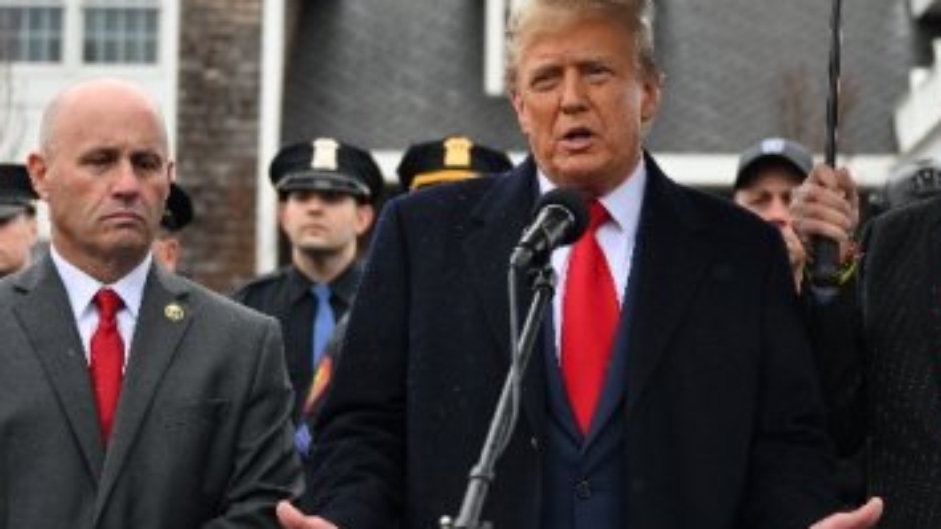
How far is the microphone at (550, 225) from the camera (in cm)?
360.7
